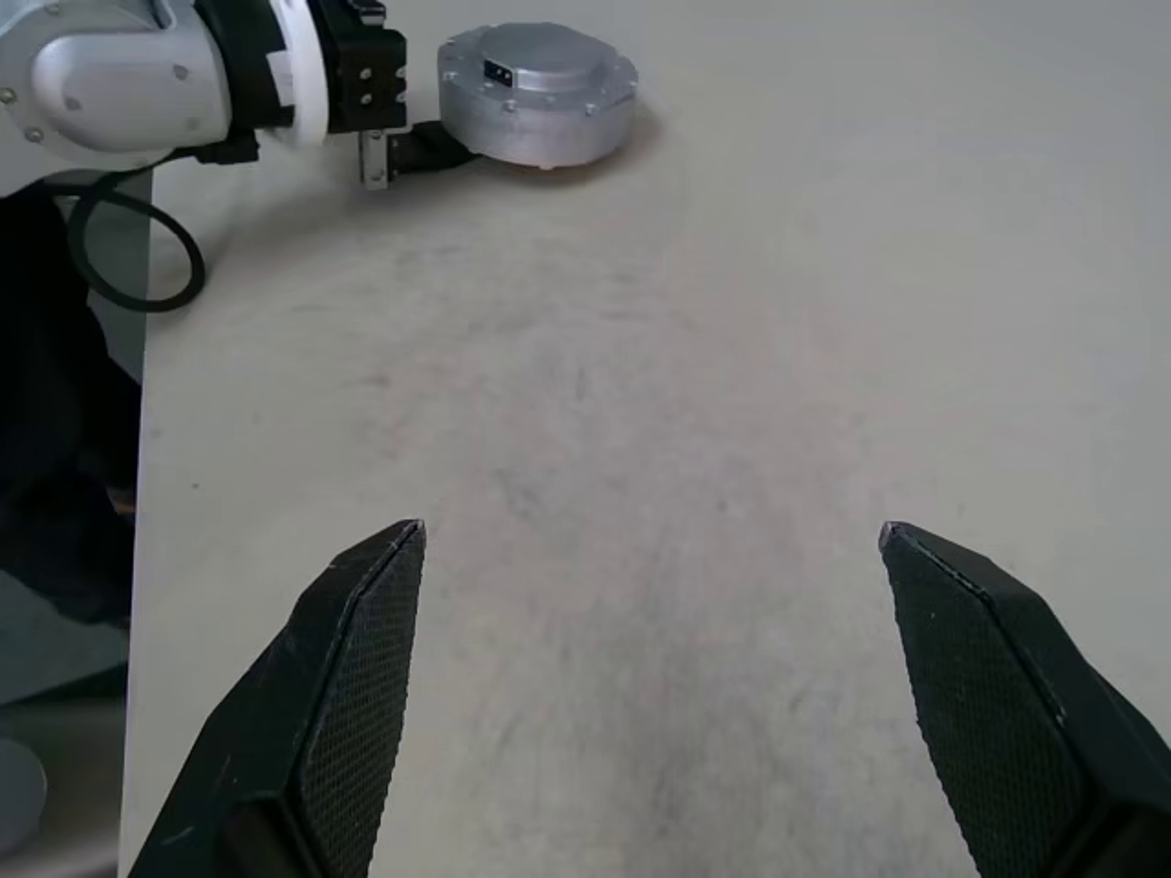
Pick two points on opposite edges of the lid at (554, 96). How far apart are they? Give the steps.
Physical size ≈ 8.9 cm
Edge pixels: (440, 96), (635, 96)
Size in the image = 635 − 440 = 195 px
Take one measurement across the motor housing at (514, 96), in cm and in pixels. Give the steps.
Physical size ≈ 8.9 cm
Edge pixels: (440, 96), (635, 96)
Size in the image = 635 − 440 = 195 px
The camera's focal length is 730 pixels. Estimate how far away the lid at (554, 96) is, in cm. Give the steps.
Distance from the camera = focal length × physical size ÷ size in the image = 730 × 8.9 ÷ 195 = 33.3 cm
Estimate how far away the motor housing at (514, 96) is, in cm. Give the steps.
Distance from the camera = focal length × physical size ÷ size in the image = 730 × 8.9 ÷ 195 = 33.3 cm
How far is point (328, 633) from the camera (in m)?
0.074
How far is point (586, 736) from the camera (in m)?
0.181
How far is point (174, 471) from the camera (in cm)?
25.0
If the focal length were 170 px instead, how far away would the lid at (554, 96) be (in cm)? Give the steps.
Distance from the camera = focal length × physical size ÷ size in the image = 170 × 8.9 ÷ 195 = 7.8 cm
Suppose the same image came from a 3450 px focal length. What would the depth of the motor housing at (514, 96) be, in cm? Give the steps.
Distance from the camera = focal length × physical size ÷ size in the image = 3450 × 8.9 ÷ 195 = 157.5 cm
